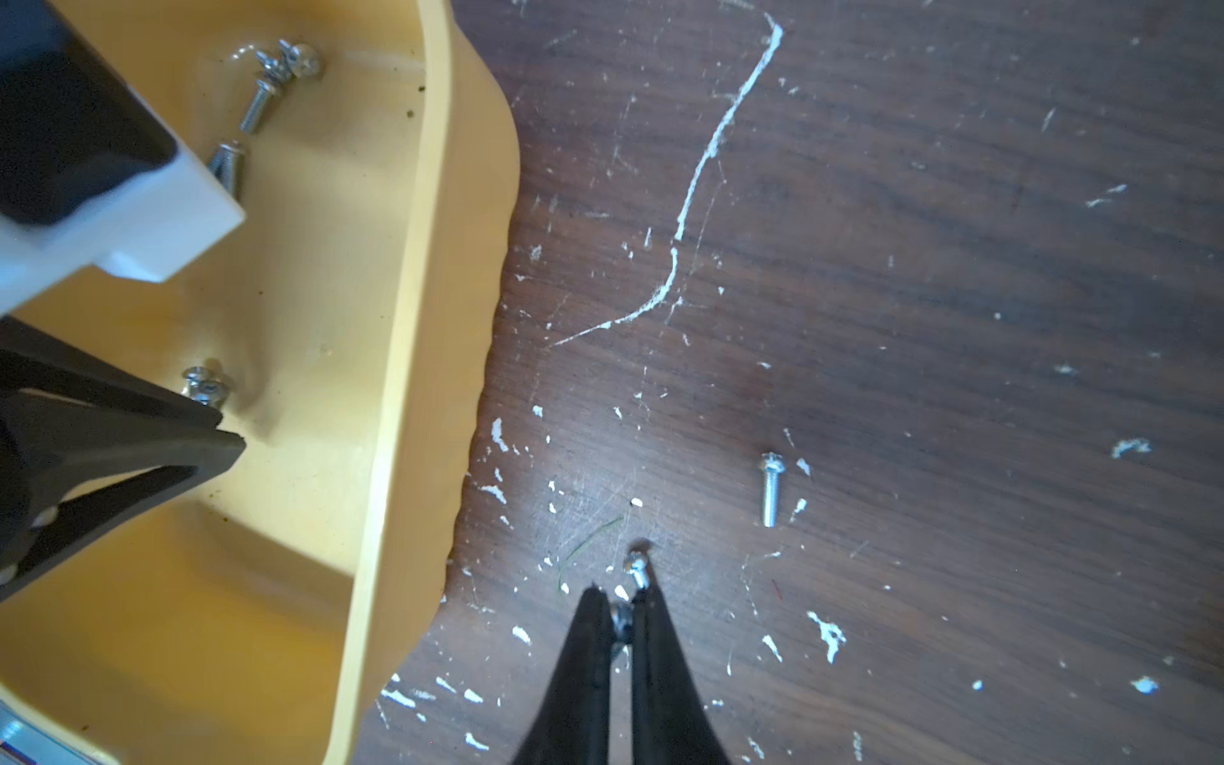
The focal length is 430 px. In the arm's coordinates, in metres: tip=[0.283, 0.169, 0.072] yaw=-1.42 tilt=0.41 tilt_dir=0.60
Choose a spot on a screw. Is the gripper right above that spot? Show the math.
Screw: at (639, 566)
Spot straight below the gripper: (647, 504)
Offset right in the picture ≈ -0.003 m
Offset up in the picture ≈ -0.021 m
Picture right, in the arm's axes = (cos(yaw), sin(yaw)) = (cos(-1.42), sin(-1.42)) = (0.150, -0.989)
Picture up, in the arm's axes = (-sin(yaw), cos(yaw)) = (0.989, 0.150)
Move = offset right × picture right + offset up × picture up = -0.003 × (0.150, -0.989) + (-0.021) × (0.989, 0.150) = (-0.021, 0.000) m
New position = tip + move = (0.283, 0.169) + (-0.021, 0.000) = (0.262, 0.169) m
Distance to move = √((-0.021)² + 0.000²) = 0.021 m
Lined up (within 0.02 m)? 0.021 ≥ 0.02, so no
